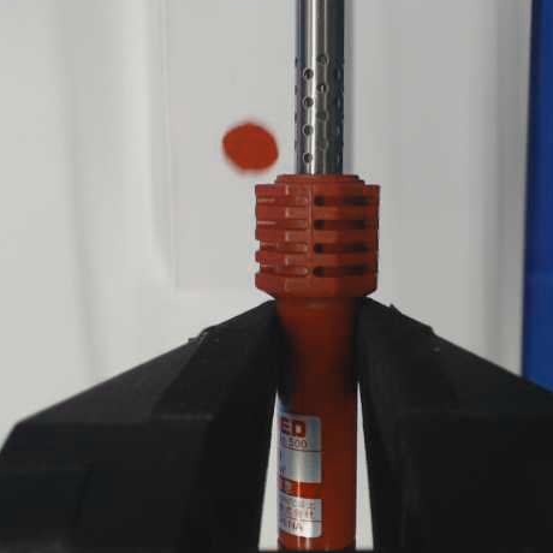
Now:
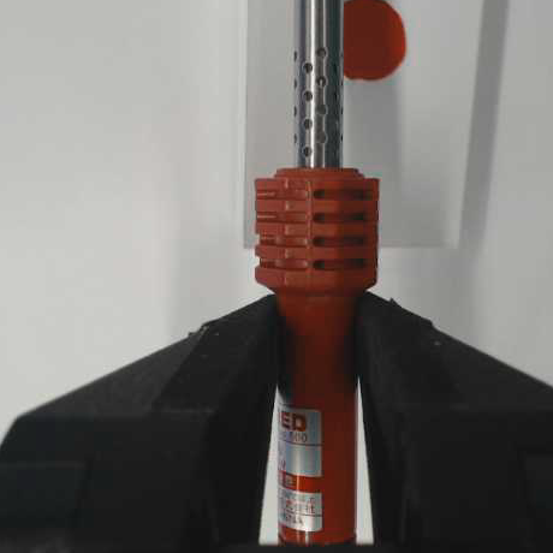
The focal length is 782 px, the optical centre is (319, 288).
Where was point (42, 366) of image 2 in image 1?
[37, 387]
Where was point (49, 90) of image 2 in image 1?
[40, 190]
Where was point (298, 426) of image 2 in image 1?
moved
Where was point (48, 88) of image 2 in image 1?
[40, 189]
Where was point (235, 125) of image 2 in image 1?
[170, 208]
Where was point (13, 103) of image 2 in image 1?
[15, 200]
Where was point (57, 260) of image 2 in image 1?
[47, 309]
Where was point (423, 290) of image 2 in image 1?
hidden
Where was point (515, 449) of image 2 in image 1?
on the gripper
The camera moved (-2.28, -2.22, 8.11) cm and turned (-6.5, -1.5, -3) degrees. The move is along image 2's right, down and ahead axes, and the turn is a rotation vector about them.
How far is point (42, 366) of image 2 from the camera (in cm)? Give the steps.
Match in image 1: (37, 387)
Lens distortion: small
Without the rotation = (37, 387) rotated by (6.5, 1.5, 3) degrees = (59, 283)
Parallax in y = 283 − 366 = -83 px
Pixels from centre = 283 − 288 = -5 px
Depth = (focal length × move down − pixels from centre × move ahead) / parallax = (782 × (-2.22) − (-5) × 8.11) / (-83) = (-1736.04 − (-40.55)) / (-83) = -1695.49 / (-83) = 20.4 cm
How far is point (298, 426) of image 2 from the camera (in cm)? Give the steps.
Match in image 1: it moved, so can't triangulate
Depth ≈ 15.4 cm
